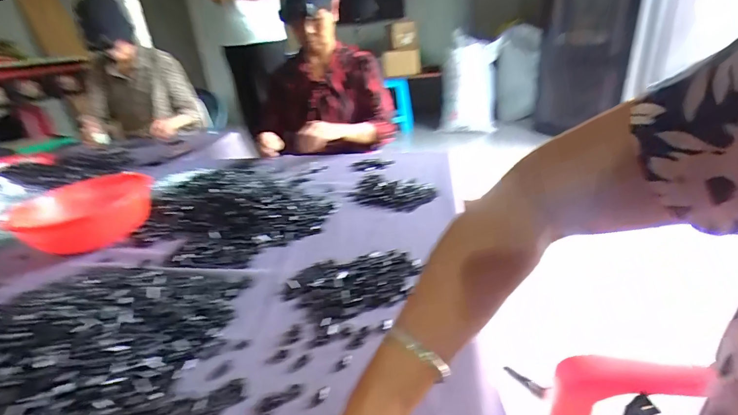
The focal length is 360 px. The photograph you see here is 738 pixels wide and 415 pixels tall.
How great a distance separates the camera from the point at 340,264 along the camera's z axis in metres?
0.571

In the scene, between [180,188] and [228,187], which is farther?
[180,188]

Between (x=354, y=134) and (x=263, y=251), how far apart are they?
1.813ft

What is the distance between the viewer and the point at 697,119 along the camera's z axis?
0.632 ft

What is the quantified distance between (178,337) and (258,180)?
1.746 feet

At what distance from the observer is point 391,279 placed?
52.5cm

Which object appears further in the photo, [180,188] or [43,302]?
[180,188]

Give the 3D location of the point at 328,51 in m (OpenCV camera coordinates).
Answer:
(-0.132, -0.505, 1.179)

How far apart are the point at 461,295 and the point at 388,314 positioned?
7.93 inches

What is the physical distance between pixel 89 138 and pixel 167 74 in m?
0.409

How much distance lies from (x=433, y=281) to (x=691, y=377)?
0.322 meters

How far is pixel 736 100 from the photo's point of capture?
0.580ft

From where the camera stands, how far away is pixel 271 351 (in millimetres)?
425

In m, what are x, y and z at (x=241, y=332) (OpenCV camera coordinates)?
(-0.162, 0.158, 0.457)

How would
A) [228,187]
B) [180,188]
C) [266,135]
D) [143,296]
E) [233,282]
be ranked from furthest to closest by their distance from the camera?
[266,135] > [180,188] > [228,187] > [233,282] > [143,296]

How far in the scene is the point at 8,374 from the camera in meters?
0.342

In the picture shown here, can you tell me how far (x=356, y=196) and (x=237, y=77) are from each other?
1774 mm

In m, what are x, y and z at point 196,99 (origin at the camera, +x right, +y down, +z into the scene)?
(-0.810, -0.503, 1.700)

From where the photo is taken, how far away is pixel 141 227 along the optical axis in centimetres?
73.1

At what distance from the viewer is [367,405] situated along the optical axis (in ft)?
0.748

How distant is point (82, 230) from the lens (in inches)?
25.88

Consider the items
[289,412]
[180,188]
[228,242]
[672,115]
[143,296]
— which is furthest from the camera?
[180,188]

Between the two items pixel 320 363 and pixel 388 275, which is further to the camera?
pixel 388 275
